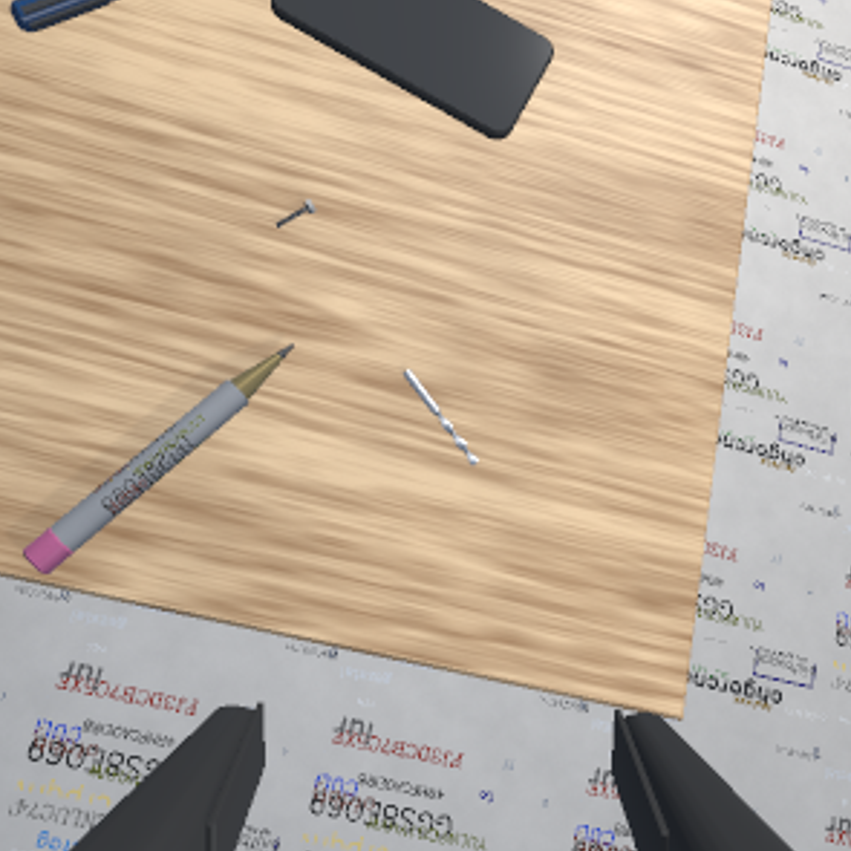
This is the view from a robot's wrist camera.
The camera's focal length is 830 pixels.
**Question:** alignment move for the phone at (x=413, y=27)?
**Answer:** 1.7 cm left, then 19.6 cm up

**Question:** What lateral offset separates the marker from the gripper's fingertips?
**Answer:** 13.2 cm left

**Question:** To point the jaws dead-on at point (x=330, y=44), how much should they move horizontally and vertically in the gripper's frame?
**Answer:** 6.2 cm left, then 18.5 cm up

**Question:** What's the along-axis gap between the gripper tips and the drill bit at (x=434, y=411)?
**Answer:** approx. 29.3 cm

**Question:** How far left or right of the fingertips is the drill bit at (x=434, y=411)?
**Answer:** 0.5 cm left

